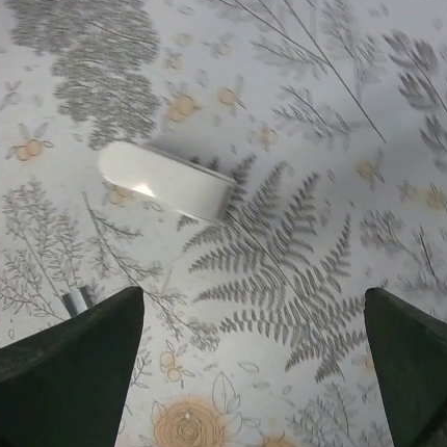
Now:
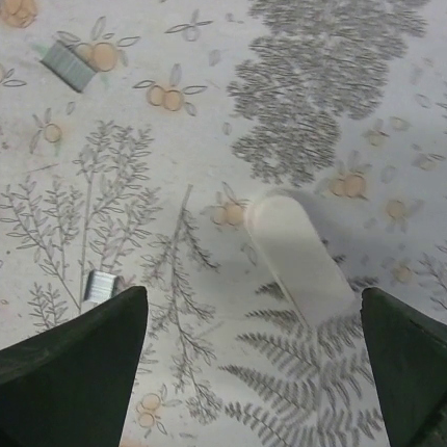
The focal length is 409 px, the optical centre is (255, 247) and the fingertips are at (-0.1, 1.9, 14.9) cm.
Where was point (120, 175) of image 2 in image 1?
[38, 220]
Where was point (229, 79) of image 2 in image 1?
[56, 106]
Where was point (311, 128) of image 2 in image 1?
[128, 93]
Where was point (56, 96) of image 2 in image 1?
out of view
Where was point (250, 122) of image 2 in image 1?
[88, 121]
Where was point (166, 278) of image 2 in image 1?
[113, 264]
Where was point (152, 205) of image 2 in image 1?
[70, 223]
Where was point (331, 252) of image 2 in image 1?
[205, 163]
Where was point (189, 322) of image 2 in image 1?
[150, 284]
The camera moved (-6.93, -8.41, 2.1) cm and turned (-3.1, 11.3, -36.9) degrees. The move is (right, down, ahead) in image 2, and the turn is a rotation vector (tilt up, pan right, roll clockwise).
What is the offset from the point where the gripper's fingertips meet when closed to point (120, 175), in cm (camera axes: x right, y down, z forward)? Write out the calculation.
Same point in image 1: (38, 220)
Lens distortion: small
With the camera's turn undone = (38, 220) rotated by (3.1, -11.3, 36.9) degrees = (2, 24)
Disparity in y = 24 − 175 = -151 px
Pixels from centre = 24 − 247 = -223 px
Depth = (focal length × move down − pixels from centre × move ahead) / disparity = (409 × (-8.41) − (-223) × 2.1) / (-151) = (-3439.69 − (-468.3)) / (-151) = -2971.39 / (-151) = 19.7 cm
Right of the camera = (x − centre x) × depth / focal length = (120 − 255) × 19.7 / 409 = -6.5 cm
Down from the camera = (y − centre y) × depth / focal length = (175 − 247) × 19.7 / 409 = -3.5 cm
From the fingertips = (right, down, depth) − fingertips = (-6.5, -3.5, 19.7) − (-0.1, 1.9, 14.9) = (-6.4, -5.4, 4.8) cm
Is that point where the fingertips would close? no
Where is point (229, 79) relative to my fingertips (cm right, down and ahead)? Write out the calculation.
Same point in image 1: (56, 106)
Lens distortion: small
With the camera's turn undone = (56, 106) rotated by (3.1, -11.3, 36.9) degrees = (99, -64)
Disparity in y = -64 − 79 = -143 px
Pixels from centre = -64 − 247 = -311 px
Depth = (focal length × move down − pixels from centre × move ahead) / disparity = (409 × (-8.41) − (-311) × 2.1) / (-143) = (-3439.69 − (-653.1)) / (-143) = -2786.59 / (-143) = 19.5 cm
Right of the camera = (x − centre x) × depth / focal length = (229 − 255) × 19.5 / 409 = -1.2 cm
Down from the camera = (y − centre y) × depth / focal length = (79 − 247) × 19.5 / 409 = -8.0 cm
From the fingertips = (right, down, depth) − fingertips = (-1.2, -8.0, 19.5) − (-0.1, 1.9, 14.9) = (-1.1, -9.9, 4.6) cm
Is that point where the fingertips would close? no
